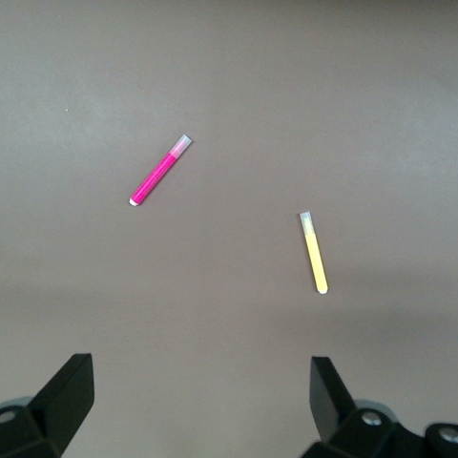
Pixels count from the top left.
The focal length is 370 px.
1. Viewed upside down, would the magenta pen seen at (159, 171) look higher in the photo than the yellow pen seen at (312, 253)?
no
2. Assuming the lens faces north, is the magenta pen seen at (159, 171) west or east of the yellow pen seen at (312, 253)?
west
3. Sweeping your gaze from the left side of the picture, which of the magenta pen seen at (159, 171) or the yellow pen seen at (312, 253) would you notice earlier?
the magenta pen
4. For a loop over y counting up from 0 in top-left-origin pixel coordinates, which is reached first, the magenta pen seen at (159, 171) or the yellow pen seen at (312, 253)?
the magenta pen
